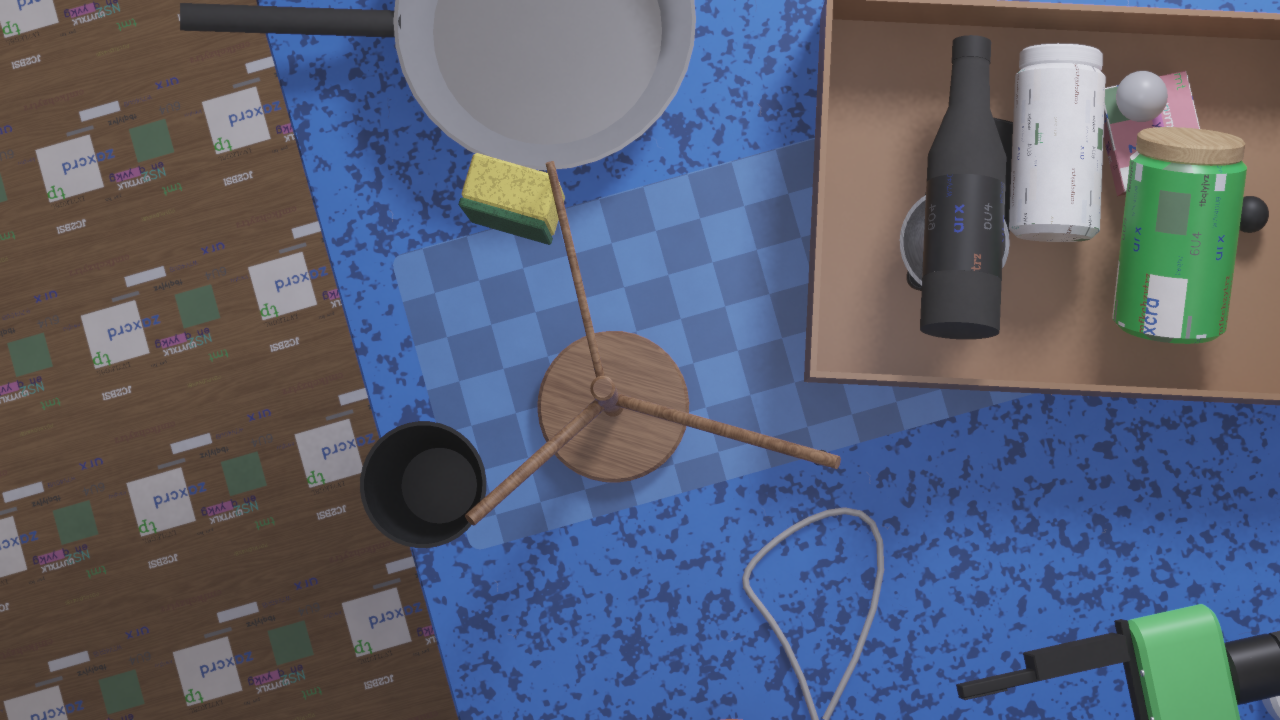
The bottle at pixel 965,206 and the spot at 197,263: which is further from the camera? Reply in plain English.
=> Between the bottle at pixel 965,206 and the spot at 197,263, the one lying at greater depth is the spot at 197,263.
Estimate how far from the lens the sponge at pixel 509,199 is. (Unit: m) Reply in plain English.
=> Seen from the camera, the sponge at pixel 509,199 lies at a depth of 1.43 m.
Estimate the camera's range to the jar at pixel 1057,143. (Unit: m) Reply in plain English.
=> In this image, the depth of the jar at pixel 1057,143 is roughly 1.68 m.
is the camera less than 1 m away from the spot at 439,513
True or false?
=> false
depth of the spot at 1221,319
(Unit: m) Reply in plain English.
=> From the viewpoint of this photo, the spot at 1221,319 is 1.67 m away.
